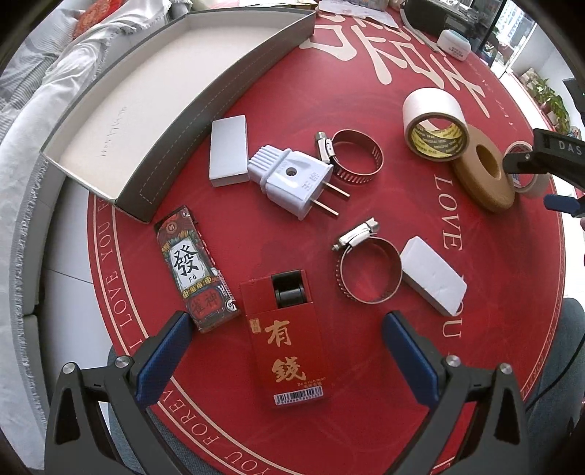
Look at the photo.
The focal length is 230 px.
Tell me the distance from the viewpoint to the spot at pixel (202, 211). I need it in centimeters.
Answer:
12.6 cm
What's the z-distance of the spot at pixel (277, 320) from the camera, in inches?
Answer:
3.9 in
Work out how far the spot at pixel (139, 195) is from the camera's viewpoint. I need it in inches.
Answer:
4.1 in
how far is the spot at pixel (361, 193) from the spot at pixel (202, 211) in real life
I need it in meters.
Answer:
0.095 m
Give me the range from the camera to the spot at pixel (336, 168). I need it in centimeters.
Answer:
12.3 cm
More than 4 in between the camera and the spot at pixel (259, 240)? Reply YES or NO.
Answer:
YES
